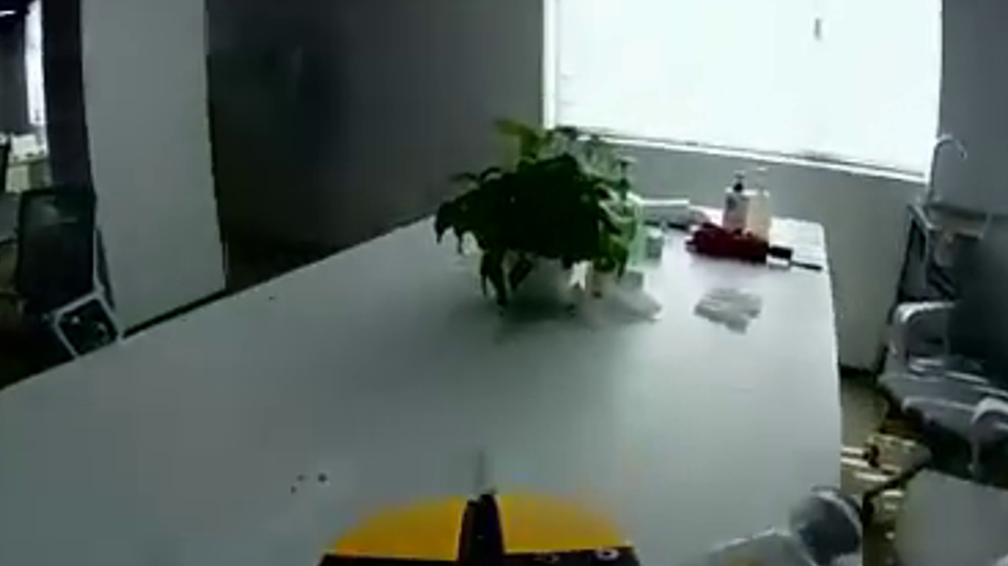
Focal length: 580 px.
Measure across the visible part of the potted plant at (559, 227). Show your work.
True size ≈ 33.8 cm
Edges: (484, 171), (620, 273)
Size in pixels = √((620 - 484)² + (273 - 171)²) = 170 px
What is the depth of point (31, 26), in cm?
446.2
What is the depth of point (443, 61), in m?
2.777
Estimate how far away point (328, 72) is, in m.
3.129
